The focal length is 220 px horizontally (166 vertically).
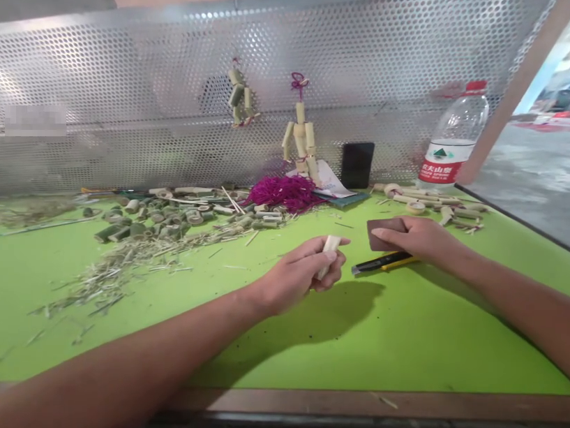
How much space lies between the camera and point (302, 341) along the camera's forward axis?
0.265 metres

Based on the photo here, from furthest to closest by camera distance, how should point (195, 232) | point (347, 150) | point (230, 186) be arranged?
point (230, 186) → point (347, 150) → point (195, 232)

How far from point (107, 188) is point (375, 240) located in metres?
0.882

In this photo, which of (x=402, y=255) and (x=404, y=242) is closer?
(x=404, y=242)

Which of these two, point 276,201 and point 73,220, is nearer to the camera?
point 276,201

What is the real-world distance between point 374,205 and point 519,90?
80.95 inches

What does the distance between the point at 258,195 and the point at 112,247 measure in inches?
14.09

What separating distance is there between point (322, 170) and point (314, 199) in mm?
140

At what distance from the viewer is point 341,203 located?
1.797ft

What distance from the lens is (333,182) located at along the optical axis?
65.5 cm

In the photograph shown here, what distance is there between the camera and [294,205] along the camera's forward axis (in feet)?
1.754

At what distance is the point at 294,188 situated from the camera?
550mm

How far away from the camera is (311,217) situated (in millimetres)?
529

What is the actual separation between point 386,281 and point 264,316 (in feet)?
0.664

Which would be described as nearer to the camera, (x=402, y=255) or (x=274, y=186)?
(x=402, y=255)

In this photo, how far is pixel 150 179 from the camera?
829 mm

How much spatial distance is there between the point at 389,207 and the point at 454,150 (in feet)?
0.724

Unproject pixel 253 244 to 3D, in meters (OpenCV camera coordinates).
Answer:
(-0.063, 0.082, 0.447)

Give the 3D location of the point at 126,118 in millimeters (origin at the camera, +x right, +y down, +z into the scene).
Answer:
(-834, -664, 1147)

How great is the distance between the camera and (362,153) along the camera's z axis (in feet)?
1.964

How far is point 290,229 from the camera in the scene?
0.486m

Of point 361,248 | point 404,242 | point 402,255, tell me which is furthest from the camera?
point 361,248

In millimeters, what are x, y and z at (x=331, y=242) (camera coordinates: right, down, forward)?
(60, 49, 282)
